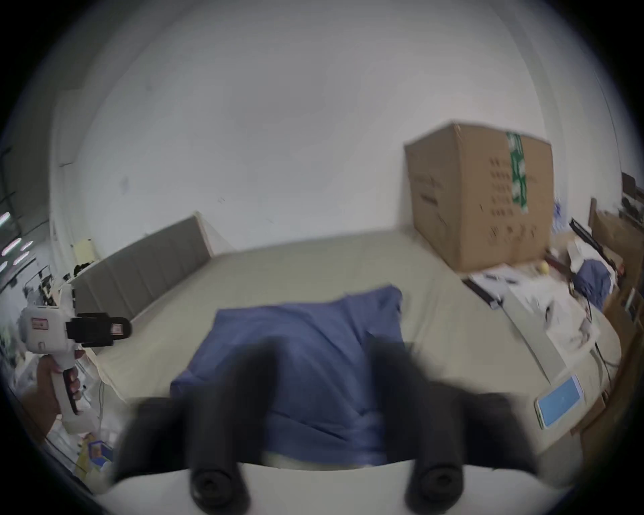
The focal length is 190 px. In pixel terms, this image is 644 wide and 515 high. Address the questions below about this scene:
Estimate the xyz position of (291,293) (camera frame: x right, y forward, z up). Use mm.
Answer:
(-111, 692, -133)

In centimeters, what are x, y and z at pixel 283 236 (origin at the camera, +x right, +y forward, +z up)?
(-26.2, 128.8, 14.4)

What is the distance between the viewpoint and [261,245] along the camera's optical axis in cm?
134.3

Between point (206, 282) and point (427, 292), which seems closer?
point (427, 292)

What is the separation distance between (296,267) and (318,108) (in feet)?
3.04

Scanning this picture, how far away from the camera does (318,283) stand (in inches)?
28.50

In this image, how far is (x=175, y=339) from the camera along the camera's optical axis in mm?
536

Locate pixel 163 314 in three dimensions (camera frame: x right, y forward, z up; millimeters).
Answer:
(-801, 719, -285)

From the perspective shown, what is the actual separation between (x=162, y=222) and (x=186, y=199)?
0.44 metres

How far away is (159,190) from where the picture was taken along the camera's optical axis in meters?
1.24

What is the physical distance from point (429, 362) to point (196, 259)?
4.673ft

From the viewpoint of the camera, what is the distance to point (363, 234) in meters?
1.14

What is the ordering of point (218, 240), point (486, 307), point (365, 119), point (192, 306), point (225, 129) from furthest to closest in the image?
point (218, 240)
point (225, 129)
point (365, 119)
point (192, 306)
point (486, 307)

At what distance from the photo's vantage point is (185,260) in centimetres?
108.1

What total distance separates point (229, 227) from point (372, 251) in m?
1.05

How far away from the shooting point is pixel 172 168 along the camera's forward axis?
3.784 feet

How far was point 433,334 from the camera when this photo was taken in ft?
1.26

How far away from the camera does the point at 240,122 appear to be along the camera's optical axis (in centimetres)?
97.9

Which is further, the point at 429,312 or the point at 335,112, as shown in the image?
the point at 335,112

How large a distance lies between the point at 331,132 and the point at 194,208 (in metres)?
1.19

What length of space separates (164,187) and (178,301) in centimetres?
112.2

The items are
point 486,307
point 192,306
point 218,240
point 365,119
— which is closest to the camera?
point 486,307

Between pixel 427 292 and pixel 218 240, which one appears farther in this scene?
pixel 218 240
